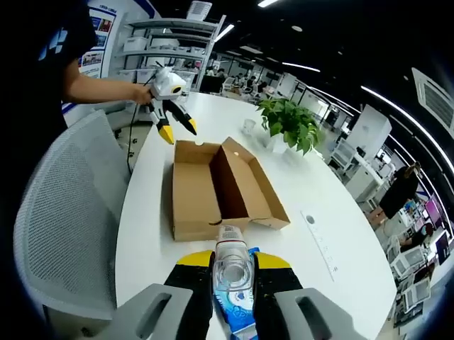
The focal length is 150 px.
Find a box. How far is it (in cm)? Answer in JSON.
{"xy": [213, 188], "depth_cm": 45.8}
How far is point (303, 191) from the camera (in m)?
0.62
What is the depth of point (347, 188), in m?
2.45
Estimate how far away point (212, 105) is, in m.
1.16
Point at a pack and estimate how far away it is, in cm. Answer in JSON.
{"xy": [242, 303], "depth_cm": 21.7}
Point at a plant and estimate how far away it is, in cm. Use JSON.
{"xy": [291, 124], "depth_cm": 64.4}
